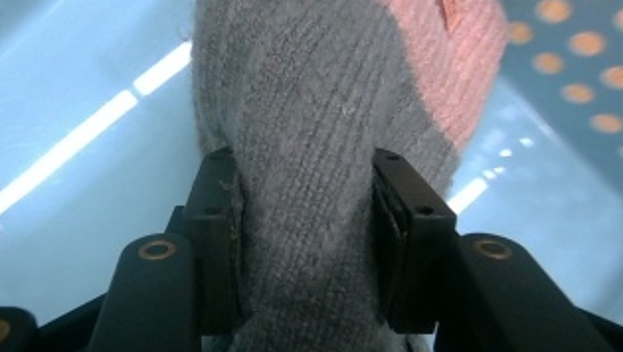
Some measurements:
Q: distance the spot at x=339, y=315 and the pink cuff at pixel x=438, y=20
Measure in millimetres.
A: 82 mm
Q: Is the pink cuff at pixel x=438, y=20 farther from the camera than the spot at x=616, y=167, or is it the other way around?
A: The spot at x=616, y=167
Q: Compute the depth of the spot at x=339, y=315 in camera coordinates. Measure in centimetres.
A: 8.6 cm
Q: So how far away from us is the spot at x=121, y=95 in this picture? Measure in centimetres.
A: 15.0 cm
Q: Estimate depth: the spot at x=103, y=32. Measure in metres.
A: 0.151 m
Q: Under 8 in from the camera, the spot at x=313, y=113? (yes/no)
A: Yes
